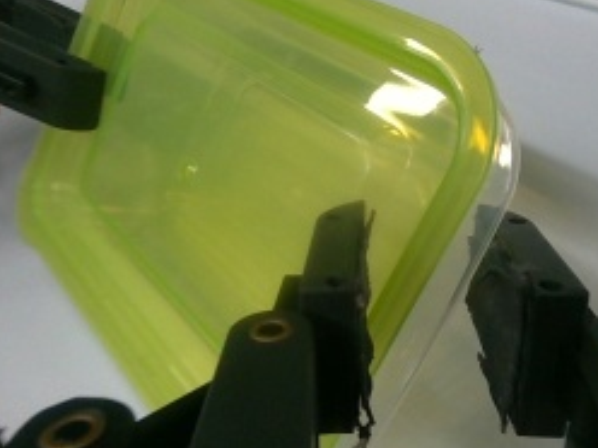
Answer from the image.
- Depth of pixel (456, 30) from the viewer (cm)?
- 20.3 cm
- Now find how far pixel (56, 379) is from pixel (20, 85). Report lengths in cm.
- 10.7 cm
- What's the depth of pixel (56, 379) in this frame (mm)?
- 208 mm
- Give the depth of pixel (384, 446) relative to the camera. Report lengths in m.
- 0.146 m
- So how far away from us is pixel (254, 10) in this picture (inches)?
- 6.5 in
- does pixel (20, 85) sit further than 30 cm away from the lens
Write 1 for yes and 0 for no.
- 0
